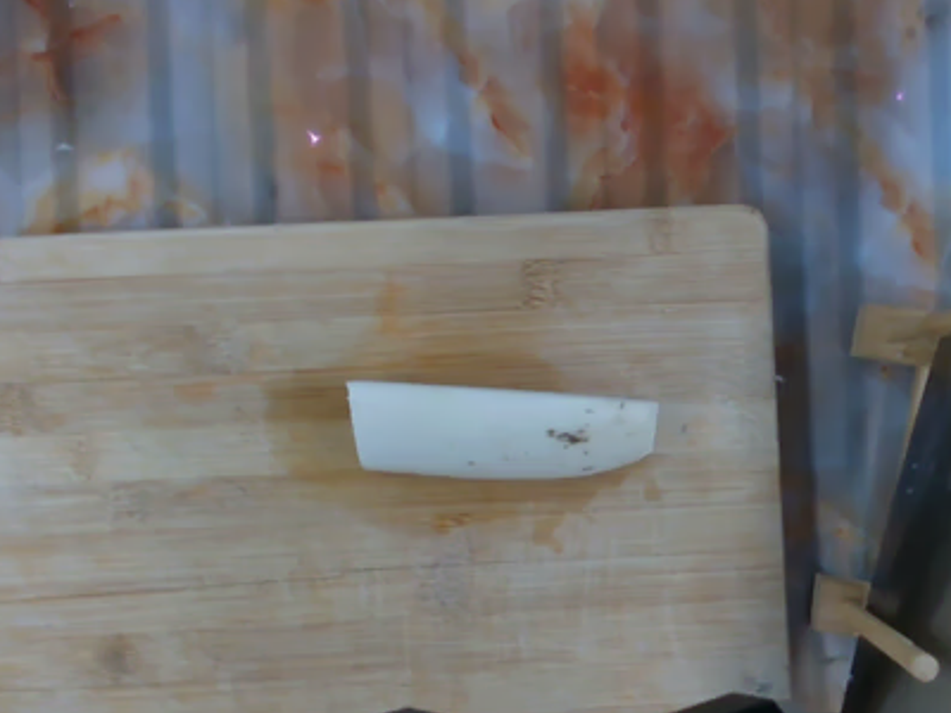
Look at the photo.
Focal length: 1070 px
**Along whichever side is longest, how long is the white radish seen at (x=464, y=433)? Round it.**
4 in.

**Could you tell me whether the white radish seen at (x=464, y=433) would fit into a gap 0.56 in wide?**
No.

